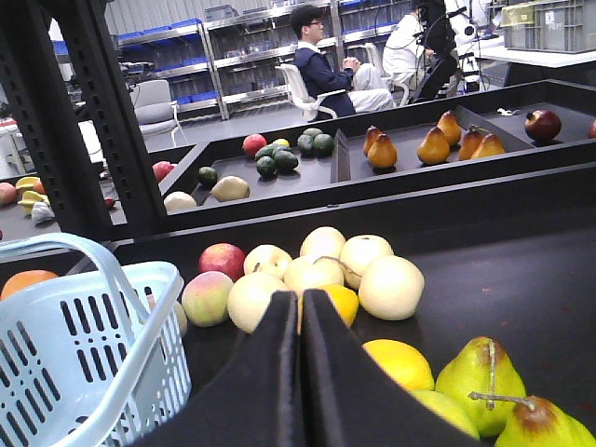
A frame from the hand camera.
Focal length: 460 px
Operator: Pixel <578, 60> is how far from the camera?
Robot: 73.2 in
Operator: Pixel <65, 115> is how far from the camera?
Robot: 33.6 in
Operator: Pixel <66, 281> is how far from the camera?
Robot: 20.8 in
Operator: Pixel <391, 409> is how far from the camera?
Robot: 2.7 in
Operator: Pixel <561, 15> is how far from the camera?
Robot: 77.7 in
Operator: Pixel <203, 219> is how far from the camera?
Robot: 36.6 in
